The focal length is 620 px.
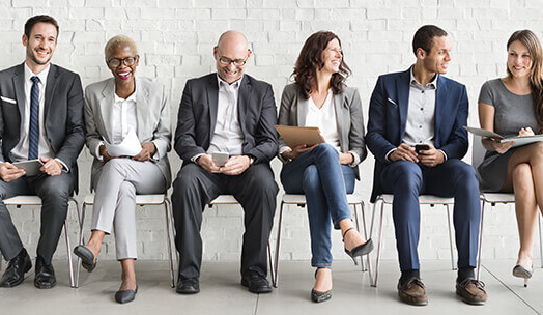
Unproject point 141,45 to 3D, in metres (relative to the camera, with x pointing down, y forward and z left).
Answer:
(-0.74, 4.07, 0.86)

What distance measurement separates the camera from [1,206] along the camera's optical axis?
3.46m

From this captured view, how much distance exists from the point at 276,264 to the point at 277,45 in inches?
58.3

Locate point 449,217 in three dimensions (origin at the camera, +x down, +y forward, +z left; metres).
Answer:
(0.38, 3.97, -1.15)

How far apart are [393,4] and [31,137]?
2413 millimetres

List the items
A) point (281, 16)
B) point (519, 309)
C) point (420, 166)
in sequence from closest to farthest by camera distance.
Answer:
point (519, 309) < point (420, 166) < point (281, 16)

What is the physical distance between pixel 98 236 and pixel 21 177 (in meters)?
0.77

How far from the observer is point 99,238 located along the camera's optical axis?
3153 mm

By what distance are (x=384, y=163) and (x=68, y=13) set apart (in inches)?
89.9

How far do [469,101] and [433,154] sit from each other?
3.18ft

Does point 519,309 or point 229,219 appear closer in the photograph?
point 519,309

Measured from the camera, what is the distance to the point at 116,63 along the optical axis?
362cm

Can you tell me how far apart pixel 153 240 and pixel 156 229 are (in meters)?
0.08

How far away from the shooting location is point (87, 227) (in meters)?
4.19

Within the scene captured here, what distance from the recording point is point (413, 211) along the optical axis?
313 centimetres

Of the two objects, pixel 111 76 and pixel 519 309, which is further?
pixel 111 76

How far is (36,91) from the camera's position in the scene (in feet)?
12.1

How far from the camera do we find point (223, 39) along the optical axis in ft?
11.5

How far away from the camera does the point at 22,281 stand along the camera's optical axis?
348 centimetres

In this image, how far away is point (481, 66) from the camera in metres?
4.05

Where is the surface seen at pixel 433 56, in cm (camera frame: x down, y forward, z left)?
(-57, 345, -91)

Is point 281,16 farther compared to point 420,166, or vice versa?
point 281,16

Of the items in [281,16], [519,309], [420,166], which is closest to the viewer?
[519,309]
